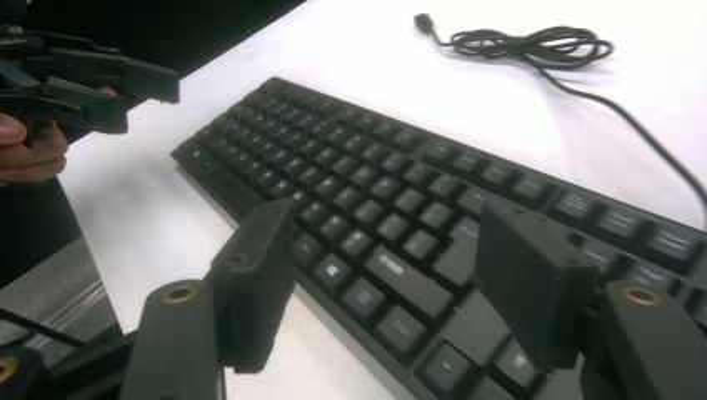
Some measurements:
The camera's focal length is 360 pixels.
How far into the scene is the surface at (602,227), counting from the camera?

About 15.8cm

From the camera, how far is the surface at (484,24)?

About 36.1cm

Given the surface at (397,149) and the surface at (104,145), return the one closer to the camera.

The surface at (397,149)

